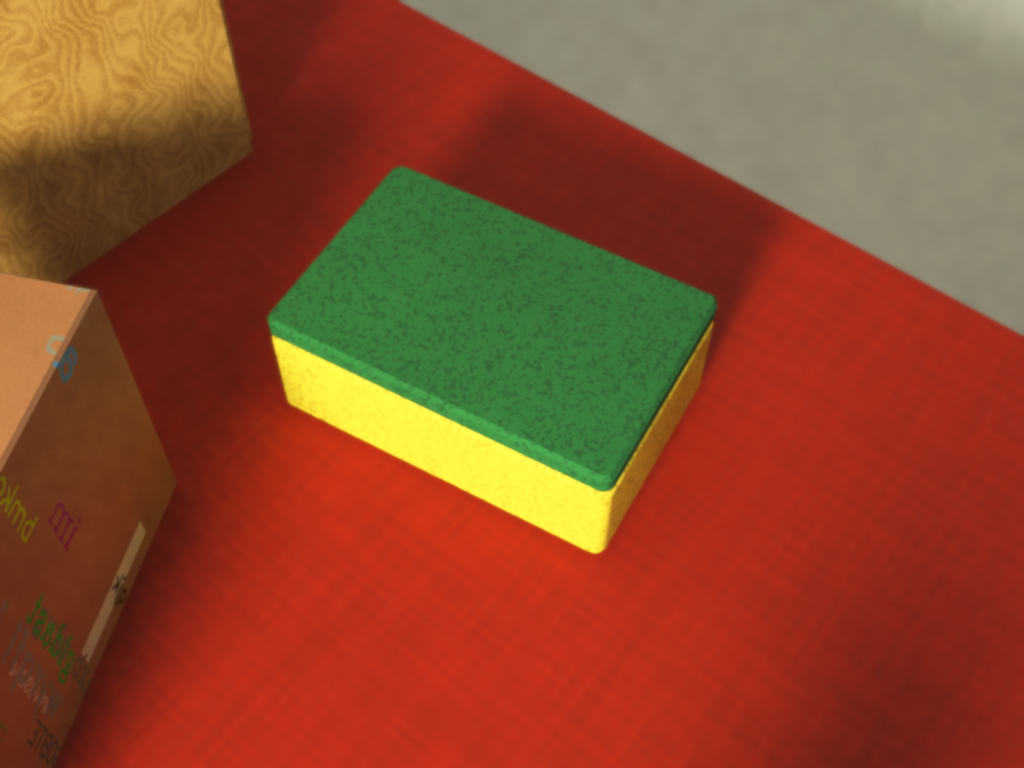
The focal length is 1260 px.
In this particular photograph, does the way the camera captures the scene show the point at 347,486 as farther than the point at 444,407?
Yes

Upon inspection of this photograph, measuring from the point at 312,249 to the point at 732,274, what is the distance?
0.113 meters

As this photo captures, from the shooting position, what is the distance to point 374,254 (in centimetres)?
29.4

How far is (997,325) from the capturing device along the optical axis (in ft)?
1.071

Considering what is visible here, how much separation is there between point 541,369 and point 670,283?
0.127 feet

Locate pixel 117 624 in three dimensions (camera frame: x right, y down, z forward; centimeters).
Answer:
(-8.7, 5.3, 27.7)

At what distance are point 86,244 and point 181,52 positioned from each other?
2.23 inches

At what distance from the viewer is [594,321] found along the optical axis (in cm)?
28.3

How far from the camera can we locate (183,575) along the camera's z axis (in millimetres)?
284

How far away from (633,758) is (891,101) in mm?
584

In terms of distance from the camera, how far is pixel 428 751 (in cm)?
26.1

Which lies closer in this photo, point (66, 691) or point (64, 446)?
point (64, 446)

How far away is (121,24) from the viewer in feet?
0.979

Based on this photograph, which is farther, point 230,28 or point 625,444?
point 230,28

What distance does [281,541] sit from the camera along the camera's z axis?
0.289 m

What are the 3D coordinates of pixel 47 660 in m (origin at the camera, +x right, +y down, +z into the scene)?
(-0.091, 0.054, 0.246)

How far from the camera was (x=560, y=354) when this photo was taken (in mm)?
277
